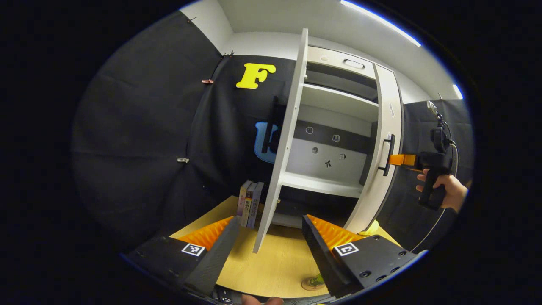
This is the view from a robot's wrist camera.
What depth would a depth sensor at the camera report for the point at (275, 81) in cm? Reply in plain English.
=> Looking through the camera, the point at (275, 81) is about 91.6 cm away.
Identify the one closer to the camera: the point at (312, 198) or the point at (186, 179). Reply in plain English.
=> Of the point at (186, 179) and the point at (312, 198), the one nearer the lens is the point at (312, 198).
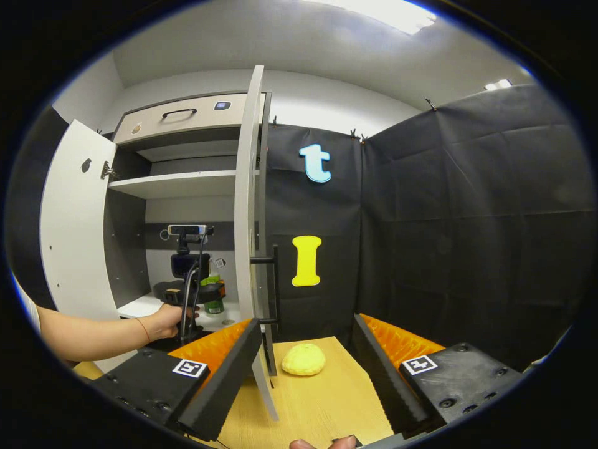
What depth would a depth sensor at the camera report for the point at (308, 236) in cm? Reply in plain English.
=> Looking through the camera, the point at (308, 236) is about 109.2 cm away.
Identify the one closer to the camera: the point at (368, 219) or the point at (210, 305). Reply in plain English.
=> Of the point at (210, 305) and the point at (368, 219), the one nearer the lens is the point at (210, 305).
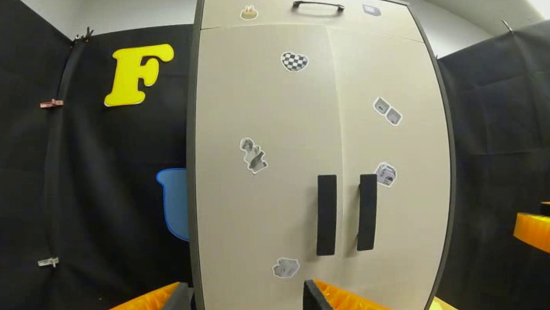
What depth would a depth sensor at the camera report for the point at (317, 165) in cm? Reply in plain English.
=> Looking through the camera, the point at (317, 165) is about 42.6 cm away.
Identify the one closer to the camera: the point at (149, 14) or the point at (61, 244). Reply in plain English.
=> Of the point at (61, 244) and the point at (149, 14), the one nearer the lens is the point at (61, 244).
